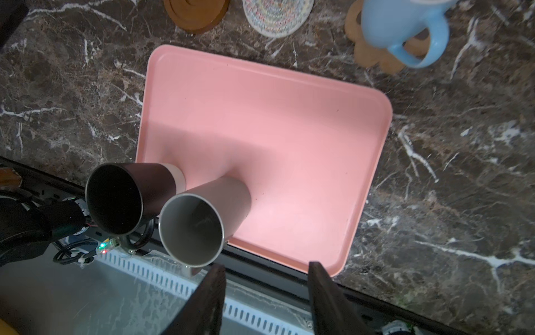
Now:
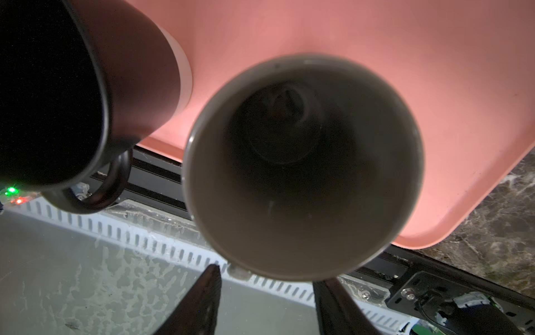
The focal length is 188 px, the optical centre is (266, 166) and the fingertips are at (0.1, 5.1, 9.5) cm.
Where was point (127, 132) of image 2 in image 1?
[153, 211]
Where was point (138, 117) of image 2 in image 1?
[157, 204]
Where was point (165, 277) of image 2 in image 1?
[171, 308]
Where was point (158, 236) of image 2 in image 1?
[168, 274]
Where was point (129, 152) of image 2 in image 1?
[154, 219]
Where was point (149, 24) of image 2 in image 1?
[160, 167]
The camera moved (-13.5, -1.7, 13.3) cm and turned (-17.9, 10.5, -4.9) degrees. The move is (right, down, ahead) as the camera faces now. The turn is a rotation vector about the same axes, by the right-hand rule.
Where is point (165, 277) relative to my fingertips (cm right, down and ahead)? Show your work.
Match in image 1: (171, 308)
Lens distortion: small, but non-square pixels can throw off triangulation
Depth by eye ~ 24.7 cm
Right of the camera ~ -13.3 cm
Down from the camera ~ 13.7 cm
From the fingertips = (right, down, depth) - fingertips = (-13.3, 13.7, 24.7) - (0.1, 5.1, 9.5) = (-13.4, 8.6, 15.2) cm
Would the fingertips close on that exact spot? no
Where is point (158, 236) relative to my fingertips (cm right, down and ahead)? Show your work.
Match in image 1: (168, 274)
Lens distortion: small, but non-square pixels can throw off triangulation
Depth by eye ~ 22.1 cm
Right of the camera ~ -12.8 cm
Down from the camera ~ 7.7 cm
From the fingertips = (right, down, depth) - fingertips = (-12.8, 7.7, 22.1) - (0.1, 5.1, 9.5) = (-12.9, 2.6, 12.6) cm
Would the fingertips close on that exact spot? no
